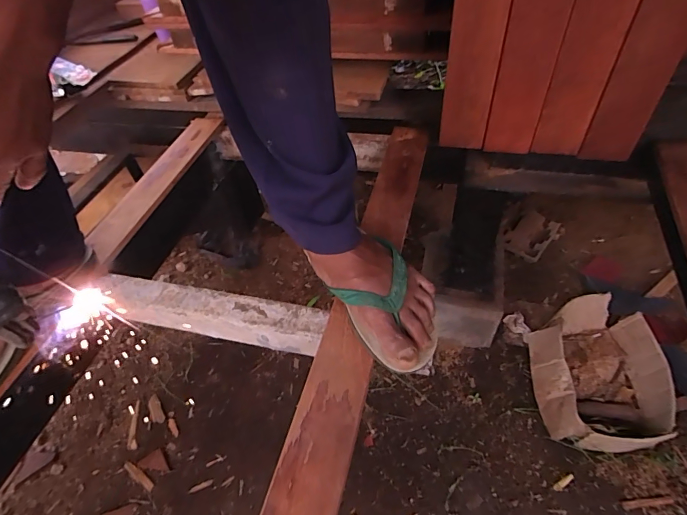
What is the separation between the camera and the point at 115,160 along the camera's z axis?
1.017m

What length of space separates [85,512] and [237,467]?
0.371 meters

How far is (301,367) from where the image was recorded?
1.222m

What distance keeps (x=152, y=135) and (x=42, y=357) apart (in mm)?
723

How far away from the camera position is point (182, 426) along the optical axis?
1128 mm

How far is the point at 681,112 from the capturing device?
1.853 ft

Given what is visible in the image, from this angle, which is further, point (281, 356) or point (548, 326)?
point (281, 356)

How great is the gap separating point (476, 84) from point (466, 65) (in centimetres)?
2.9

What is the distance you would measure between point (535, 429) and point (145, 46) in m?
1.331

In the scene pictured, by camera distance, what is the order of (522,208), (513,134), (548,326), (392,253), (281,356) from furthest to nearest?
(522,208) > (281,356) > (548,326) > (513,134) > (392,253)

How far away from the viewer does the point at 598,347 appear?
109.5 centimetres

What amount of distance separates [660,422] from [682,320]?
1.015ft

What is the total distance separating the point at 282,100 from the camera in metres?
0.382

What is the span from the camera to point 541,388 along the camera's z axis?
1.015m

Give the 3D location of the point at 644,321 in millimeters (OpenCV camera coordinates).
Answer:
(741, 158, 1003)

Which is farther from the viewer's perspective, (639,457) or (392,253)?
(639,457)

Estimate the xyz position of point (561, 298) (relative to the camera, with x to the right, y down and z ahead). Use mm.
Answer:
(654, 123, 1219)

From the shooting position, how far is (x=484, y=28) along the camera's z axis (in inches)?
19.33

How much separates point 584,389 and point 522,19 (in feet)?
3.084

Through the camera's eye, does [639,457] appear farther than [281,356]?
No

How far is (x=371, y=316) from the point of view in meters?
0.430

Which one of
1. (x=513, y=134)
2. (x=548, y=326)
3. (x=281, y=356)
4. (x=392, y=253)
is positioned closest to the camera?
(x=392, y=253)

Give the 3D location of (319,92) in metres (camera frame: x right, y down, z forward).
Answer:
(-0.023, -0.159, 0.392)
